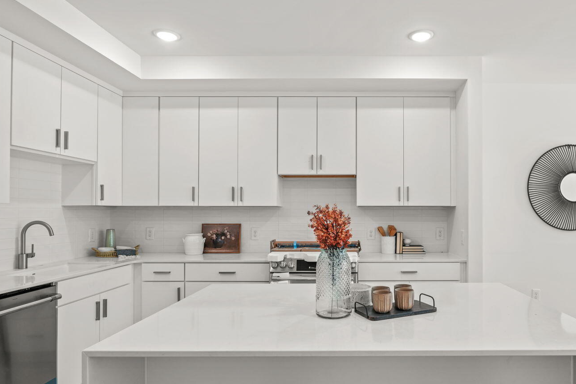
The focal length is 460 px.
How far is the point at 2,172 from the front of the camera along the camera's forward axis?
9.24 ft

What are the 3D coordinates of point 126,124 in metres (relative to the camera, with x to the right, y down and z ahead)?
(-1.39, -0.59, 4.26)

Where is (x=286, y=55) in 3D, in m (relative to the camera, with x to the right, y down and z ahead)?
(0.00, -1.07, 3.65)

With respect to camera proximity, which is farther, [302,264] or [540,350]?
[302,264]

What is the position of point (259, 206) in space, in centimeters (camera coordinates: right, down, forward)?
(-24, 14, 427)

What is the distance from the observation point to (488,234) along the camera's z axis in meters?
4.23

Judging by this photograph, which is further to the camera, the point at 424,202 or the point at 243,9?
the point at 424,202

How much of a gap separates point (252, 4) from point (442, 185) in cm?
217

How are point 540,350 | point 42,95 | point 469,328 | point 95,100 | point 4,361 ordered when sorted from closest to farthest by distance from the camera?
point 540,350
point 469,328
point 4,361
point 42,95
point 95,100

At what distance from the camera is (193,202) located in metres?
4.17

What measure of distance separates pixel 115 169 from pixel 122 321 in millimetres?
1282

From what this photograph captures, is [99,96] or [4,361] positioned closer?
[4,361]

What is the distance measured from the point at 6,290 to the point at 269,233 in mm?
2281

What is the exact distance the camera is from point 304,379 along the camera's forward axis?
171cm

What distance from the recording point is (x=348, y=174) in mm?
4015

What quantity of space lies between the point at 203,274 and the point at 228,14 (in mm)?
2069

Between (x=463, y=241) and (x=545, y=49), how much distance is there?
1.62 metres

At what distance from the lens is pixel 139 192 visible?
13.9 ft

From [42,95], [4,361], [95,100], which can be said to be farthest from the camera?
[95,100]

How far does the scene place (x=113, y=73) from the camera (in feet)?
12.2

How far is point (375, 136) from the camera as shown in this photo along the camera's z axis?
395 centimetres

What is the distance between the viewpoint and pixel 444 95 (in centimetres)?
389

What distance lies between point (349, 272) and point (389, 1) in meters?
1.70
